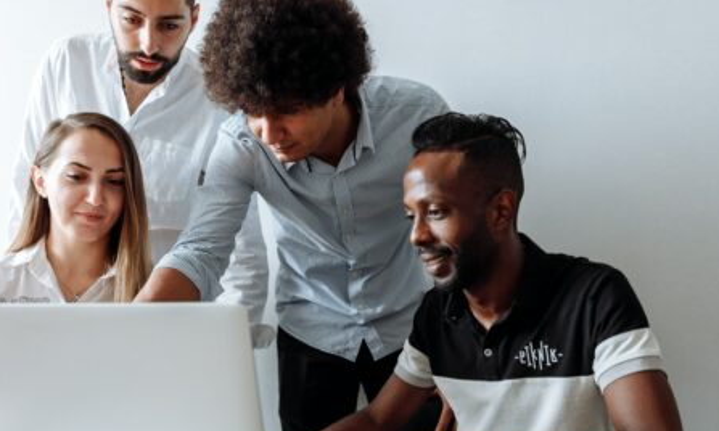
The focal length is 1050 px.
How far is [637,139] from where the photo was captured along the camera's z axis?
214cm

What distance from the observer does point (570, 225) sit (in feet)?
7.26

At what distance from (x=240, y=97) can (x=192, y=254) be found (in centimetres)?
33

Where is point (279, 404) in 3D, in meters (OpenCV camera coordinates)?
(-0.18, 0.43, 2.36)

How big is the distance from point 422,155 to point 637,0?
2.30ft

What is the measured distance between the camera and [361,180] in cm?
202

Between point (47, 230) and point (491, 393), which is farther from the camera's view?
point (47, 230)

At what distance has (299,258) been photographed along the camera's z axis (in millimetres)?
2182

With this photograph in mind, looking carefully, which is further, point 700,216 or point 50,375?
point 700,216

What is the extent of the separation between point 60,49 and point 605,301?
55.6 inches

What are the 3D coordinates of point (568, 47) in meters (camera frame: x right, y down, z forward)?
(0.43, -0.35, 2.18)

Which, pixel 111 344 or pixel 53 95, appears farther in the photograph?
pixel 53 95

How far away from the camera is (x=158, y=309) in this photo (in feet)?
3.74

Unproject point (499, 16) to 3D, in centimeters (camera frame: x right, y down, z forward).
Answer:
(30, -42, 223)

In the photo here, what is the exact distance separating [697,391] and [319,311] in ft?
2.55

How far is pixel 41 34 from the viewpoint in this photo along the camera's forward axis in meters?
2.74

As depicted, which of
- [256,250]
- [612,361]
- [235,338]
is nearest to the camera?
[235,338]

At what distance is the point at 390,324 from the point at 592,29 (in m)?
0.73

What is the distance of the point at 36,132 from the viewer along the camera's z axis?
2390 mm

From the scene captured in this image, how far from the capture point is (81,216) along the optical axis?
200cm

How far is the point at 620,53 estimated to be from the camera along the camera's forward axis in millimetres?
2144

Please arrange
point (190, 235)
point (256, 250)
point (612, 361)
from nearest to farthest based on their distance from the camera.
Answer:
point (612, 361) < point (190, 235) < point (256, 250)

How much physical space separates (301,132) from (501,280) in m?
0.43
